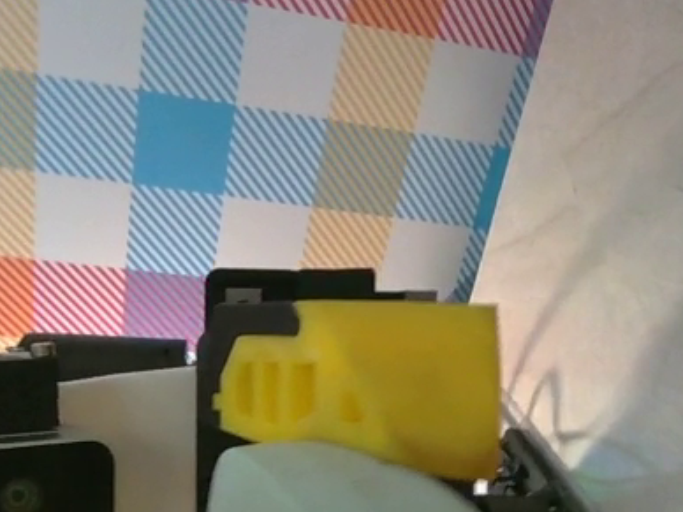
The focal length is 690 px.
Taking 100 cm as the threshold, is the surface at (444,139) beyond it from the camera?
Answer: No
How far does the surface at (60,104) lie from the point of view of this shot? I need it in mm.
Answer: 619 mm
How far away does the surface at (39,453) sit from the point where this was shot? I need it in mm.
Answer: 140 mm
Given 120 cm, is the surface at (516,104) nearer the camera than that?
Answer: Yes
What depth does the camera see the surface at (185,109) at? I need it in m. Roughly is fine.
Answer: 0.64 m
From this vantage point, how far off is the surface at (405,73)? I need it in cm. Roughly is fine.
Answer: 67 cm
